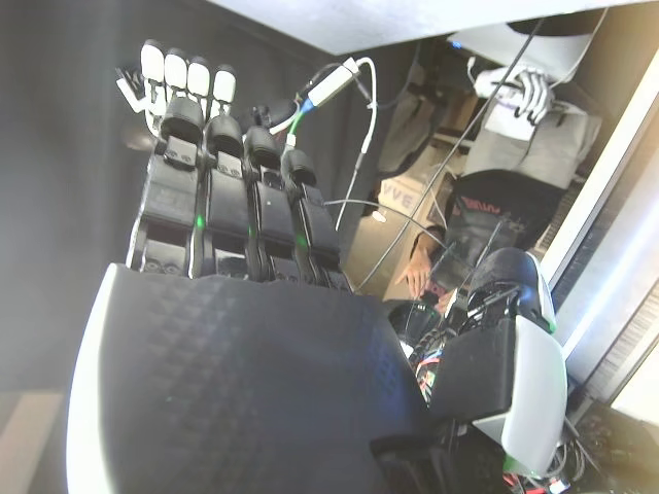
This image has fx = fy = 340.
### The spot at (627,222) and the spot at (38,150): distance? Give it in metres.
0.982

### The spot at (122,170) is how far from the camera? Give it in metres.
0.741

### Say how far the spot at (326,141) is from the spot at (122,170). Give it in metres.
0.510

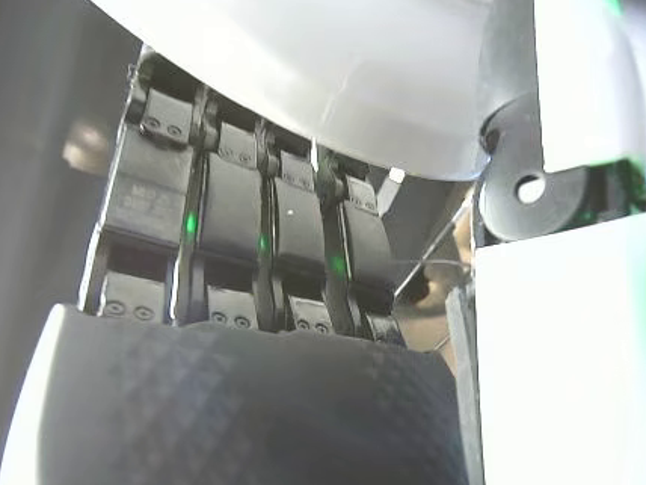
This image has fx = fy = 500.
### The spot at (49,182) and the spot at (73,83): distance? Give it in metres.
0.141

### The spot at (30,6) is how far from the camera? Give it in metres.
0.723

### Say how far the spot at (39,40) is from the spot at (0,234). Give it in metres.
0.273

